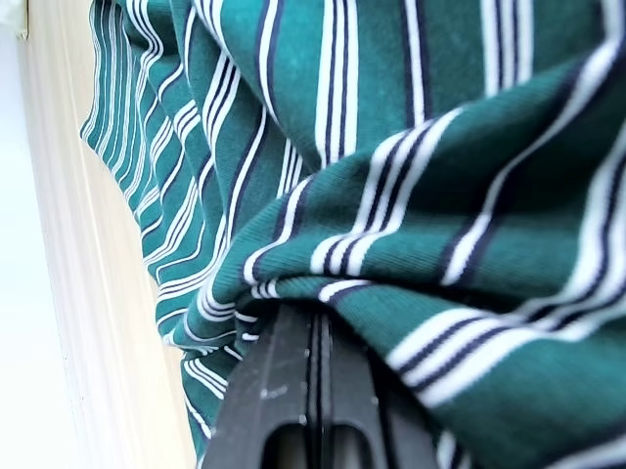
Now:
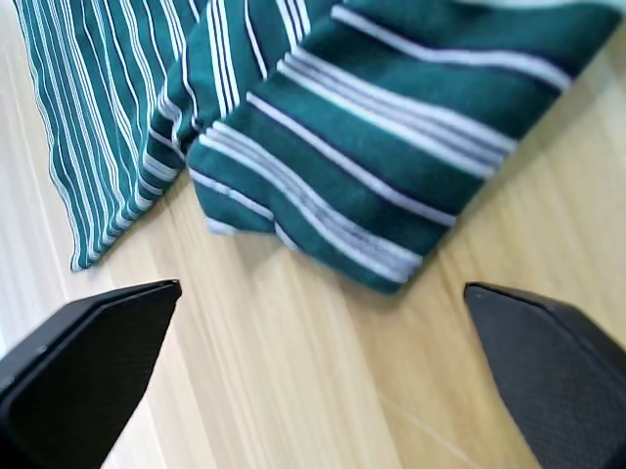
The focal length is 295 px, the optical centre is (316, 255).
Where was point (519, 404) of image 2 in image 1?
on the gripper
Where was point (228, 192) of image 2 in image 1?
moved
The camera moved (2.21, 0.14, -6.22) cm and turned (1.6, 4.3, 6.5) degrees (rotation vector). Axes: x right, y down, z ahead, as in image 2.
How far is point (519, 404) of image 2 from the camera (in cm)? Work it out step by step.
In image 1: it moves with the camera, so can't triangulate
Estimated depth ≈ 7.1 cm
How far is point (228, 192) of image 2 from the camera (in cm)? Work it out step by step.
In image 1: it moved, so can't triangulate
Estimated depth ≈ 12.7 cm
